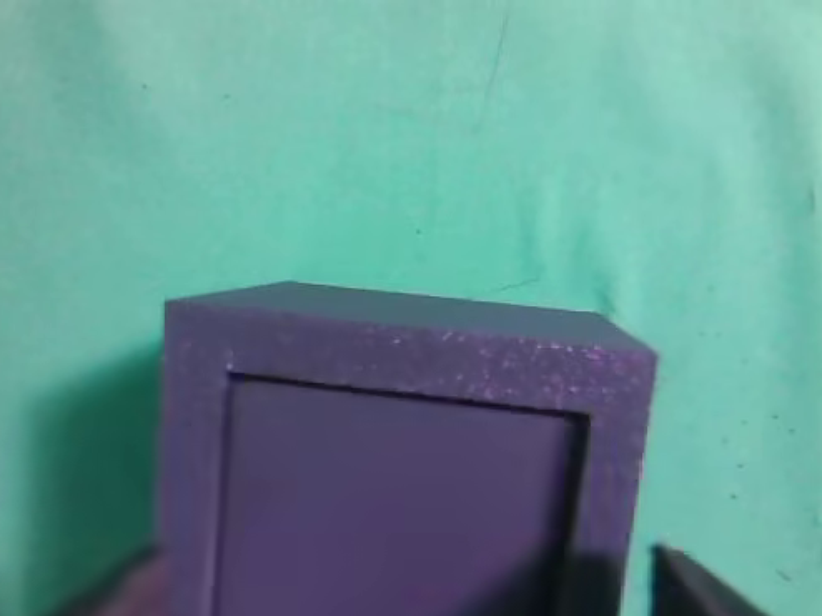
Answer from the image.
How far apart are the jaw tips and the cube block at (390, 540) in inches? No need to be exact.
1 in
